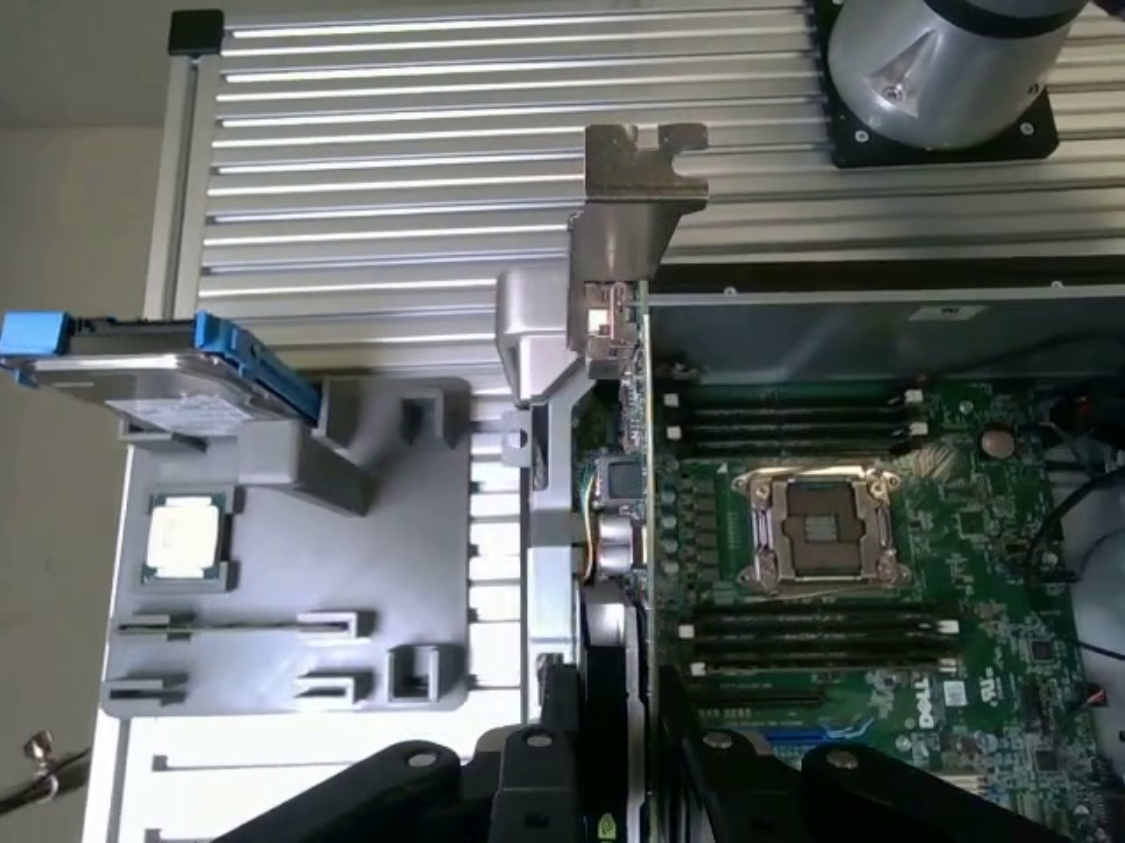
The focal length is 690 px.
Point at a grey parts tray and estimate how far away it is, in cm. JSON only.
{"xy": [326, 606], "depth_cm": 42.1}
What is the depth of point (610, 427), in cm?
43.2
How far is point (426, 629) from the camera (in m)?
0.418
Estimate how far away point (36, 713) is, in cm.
121.9
